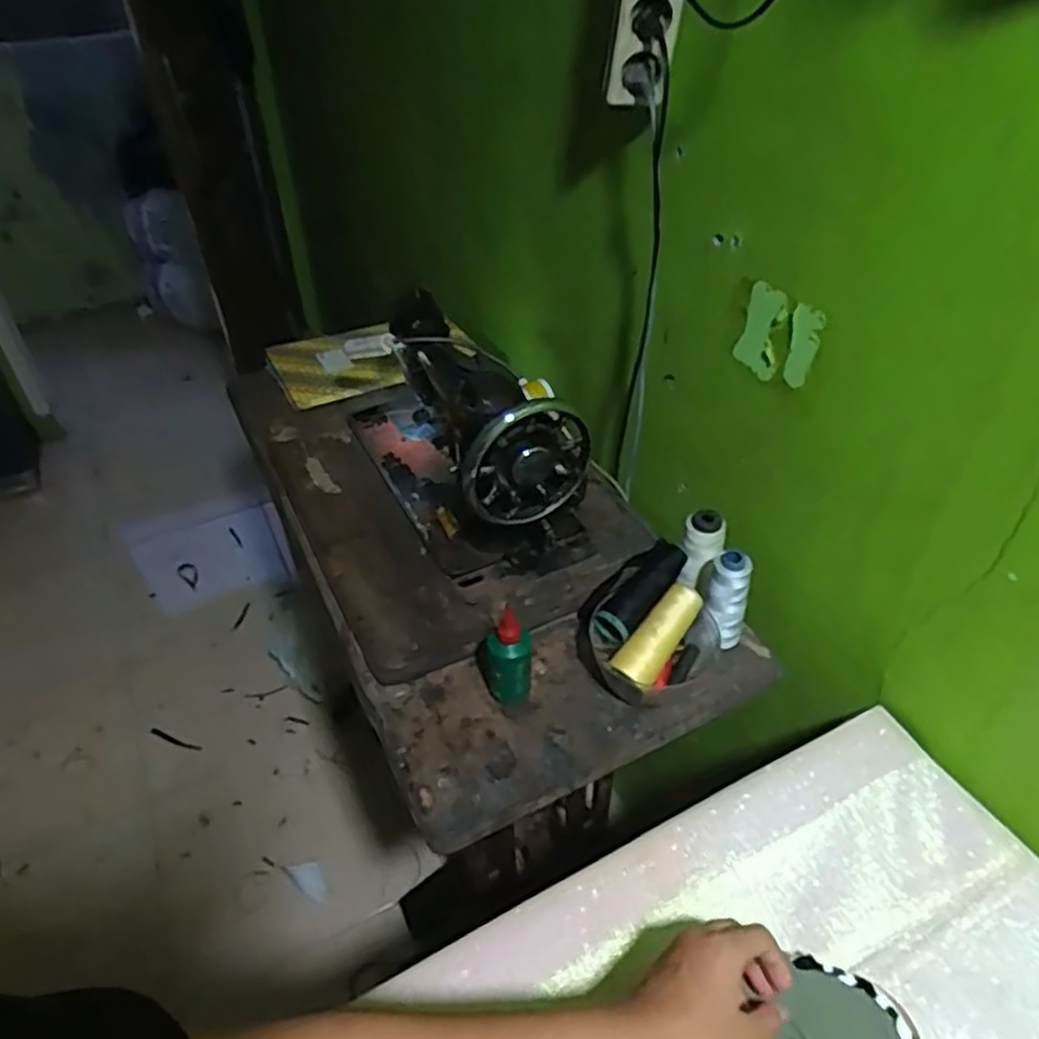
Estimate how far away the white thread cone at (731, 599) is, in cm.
74.4
